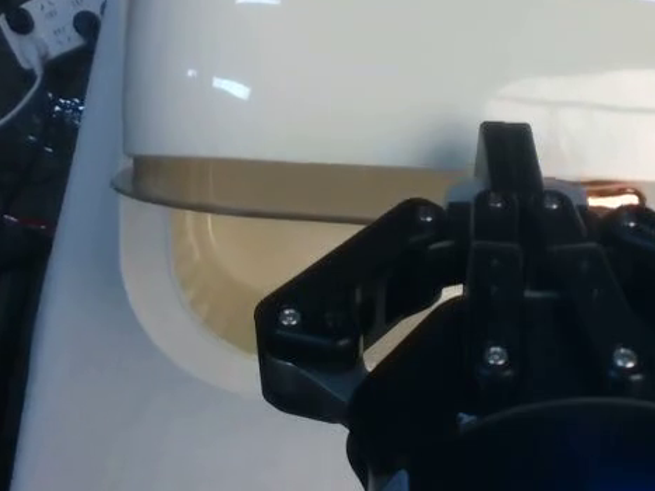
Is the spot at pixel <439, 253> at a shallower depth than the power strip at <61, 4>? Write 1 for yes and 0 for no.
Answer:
1
